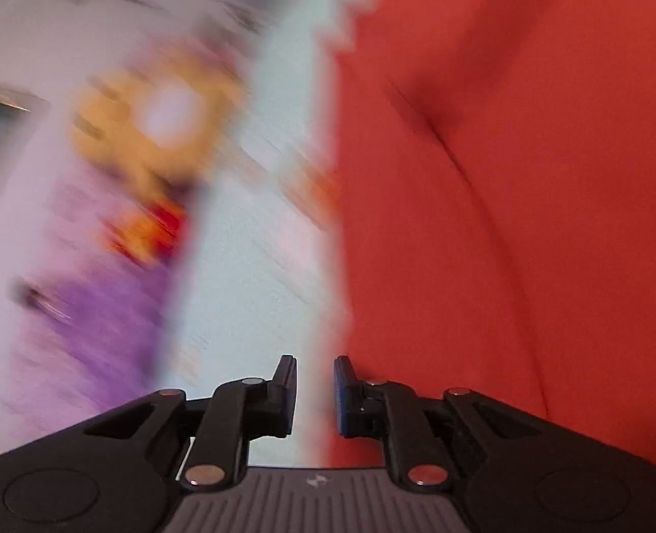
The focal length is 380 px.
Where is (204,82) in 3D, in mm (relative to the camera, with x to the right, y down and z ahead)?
(-407, -617, 1114)

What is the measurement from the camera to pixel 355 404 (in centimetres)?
9.1

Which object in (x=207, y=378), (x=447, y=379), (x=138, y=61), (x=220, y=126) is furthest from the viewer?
(x=138, y=61)

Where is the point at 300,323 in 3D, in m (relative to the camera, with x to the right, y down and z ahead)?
(-0.019, 0.038, 0.256)

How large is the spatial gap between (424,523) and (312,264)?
222 mm

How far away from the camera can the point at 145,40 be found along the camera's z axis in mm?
1380

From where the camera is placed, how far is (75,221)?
1.098 m

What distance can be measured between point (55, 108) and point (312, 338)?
1745 millimetres

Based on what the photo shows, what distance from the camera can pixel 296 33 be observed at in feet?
2.157

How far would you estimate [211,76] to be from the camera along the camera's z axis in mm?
1145

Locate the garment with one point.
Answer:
(546, 172)

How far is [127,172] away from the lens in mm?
1211

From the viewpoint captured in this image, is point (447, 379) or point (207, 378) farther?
point (207, 378)

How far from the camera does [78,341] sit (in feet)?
3.131

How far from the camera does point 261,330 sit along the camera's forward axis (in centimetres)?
31.8

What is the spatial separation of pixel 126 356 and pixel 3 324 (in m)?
0.674

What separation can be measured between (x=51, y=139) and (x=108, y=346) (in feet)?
3.281

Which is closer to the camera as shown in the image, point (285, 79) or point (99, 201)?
point (285, 79)
